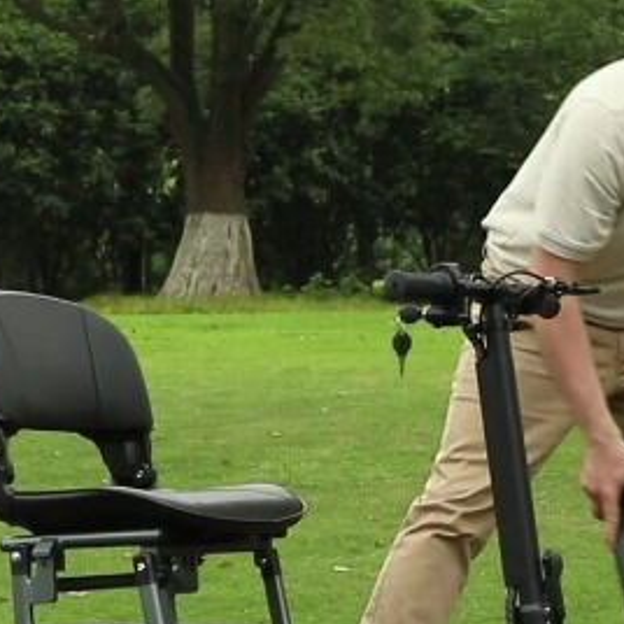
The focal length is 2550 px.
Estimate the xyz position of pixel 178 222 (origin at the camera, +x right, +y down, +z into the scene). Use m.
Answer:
(-2.13, -1.43, 40.59)

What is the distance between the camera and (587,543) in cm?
964

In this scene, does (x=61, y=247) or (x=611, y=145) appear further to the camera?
(x=61, y=247)

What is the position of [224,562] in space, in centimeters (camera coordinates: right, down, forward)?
(-32, 91, 935)

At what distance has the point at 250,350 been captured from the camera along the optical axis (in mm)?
21190

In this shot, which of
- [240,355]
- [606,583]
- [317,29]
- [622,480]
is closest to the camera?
[622,480]

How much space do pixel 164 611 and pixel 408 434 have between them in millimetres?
8476

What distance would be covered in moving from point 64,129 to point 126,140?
1234mm

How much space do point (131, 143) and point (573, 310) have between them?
34925 millimetres

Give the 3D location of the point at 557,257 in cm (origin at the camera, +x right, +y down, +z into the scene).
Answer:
(48, -11, 503)

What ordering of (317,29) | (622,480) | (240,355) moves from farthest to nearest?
1. (317,29)
2. (240,355)
3. (622,480)

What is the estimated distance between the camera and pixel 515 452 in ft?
16.0

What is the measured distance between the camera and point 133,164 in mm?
39818

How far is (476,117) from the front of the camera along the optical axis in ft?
135

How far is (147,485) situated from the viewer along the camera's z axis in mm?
5736

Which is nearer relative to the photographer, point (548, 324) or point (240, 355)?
point (548, 324)

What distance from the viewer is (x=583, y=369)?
16.5 ft

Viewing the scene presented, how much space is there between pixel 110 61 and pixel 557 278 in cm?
3448

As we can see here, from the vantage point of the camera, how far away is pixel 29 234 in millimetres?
39667

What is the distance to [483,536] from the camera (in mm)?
5316

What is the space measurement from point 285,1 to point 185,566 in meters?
28.4

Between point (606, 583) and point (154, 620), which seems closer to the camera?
point (154, 620)

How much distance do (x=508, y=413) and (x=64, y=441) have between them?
341 inches
